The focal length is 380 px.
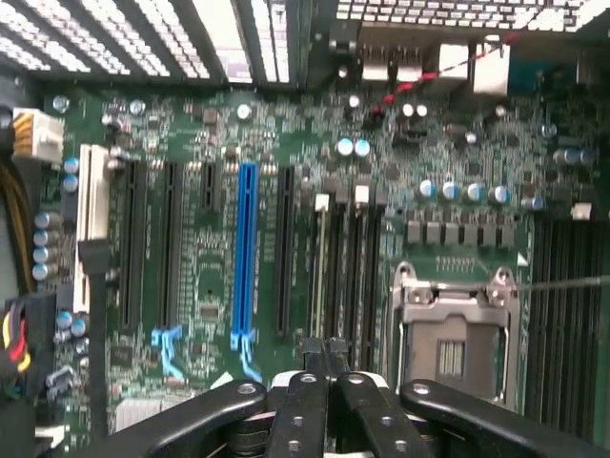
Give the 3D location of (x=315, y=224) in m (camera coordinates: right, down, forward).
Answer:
(0.006, -0.005, 0.209)

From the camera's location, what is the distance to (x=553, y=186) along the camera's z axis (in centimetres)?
20.7

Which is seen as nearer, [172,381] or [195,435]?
[195,435]

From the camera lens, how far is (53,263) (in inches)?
8.10

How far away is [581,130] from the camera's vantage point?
212 mm

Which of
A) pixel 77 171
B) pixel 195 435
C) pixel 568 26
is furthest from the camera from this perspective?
pixel 77 171

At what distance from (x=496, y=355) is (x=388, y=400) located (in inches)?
5.70

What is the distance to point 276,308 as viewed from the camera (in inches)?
8.05

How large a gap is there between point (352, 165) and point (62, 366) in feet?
0.647

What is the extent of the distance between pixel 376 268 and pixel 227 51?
13.2cm

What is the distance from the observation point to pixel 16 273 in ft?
0.660

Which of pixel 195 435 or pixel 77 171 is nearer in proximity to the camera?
pixel 195 435

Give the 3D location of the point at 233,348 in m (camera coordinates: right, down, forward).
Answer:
(-0.040, 0.064, 0.209)

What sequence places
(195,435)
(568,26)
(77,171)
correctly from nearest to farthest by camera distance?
(195,435) < (568,26) < (77,171)

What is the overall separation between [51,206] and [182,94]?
9.6 cm

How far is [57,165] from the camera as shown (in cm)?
20.5

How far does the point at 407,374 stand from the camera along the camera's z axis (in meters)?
0.208

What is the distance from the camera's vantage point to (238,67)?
18.4cm

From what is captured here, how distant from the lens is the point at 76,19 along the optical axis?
144 mm

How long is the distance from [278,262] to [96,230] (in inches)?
3.83

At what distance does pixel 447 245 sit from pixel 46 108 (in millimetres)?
237

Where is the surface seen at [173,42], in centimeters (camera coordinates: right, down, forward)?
(-5.6, -8.2, 16.0)

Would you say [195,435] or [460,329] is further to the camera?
[460,329]
